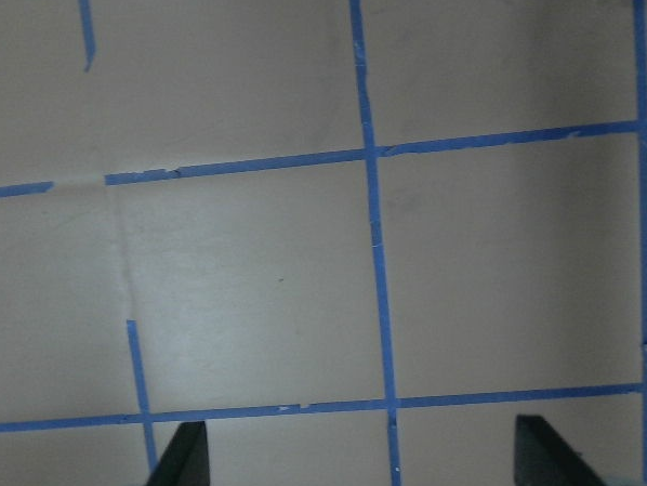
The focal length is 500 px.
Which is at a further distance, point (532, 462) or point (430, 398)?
point (430, 398)

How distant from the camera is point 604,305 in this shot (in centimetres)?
46.0

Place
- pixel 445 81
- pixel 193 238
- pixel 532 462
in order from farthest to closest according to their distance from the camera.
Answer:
pixel 193 238, pixel 445 81, pixel 532 462

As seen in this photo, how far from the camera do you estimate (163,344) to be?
1.615 feet

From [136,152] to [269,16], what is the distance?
172mm

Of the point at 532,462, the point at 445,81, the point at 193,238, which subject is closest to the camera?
the point at 532,462

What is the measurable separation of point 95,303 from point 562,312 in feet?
1.454

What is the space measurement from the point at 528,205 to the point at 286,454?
33.2 cm

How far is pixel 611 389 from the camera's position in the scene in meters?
0.469

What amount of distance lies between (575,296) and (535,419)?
0.365m

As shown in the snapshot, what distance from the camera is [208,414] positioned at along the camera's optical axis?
0.499 metres

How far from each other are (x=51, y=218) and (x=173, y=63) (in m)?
0.189

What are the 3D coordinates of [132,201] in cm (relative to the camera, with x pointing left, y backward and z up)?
(18.1, -47.5, 3.9)

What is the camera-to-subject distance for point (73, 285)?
0.490 metres

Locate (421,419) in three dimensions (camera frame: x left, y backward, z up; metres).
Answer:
(-0.094, -0.485, -0.170)

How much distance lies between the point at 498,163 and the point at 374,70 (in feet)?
0.450

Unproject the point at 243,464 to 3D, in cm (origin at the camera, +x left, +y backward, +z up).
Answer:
(8.0, -50.4, -22.3)

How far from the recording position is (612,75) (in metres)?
0.434

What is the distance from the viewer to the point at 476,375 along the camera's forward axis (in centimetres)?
47.6

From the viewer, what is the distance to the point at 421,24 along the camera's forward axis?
43.8 cm

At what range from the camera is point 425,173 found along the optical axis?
455mm

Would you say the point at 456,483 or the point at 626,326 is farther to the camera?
the point at 456,483

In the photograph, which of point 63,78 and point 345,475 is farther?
point 345,475
